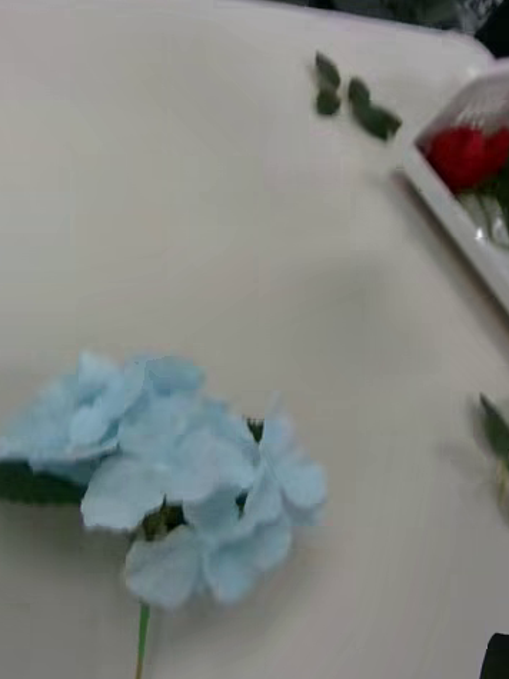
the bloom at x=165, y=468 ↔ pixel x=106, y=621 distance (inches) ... 5
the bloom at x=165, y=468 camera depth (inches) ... 9
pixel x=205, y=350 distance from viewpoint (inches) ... 16
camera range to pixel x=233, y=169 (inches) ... 20
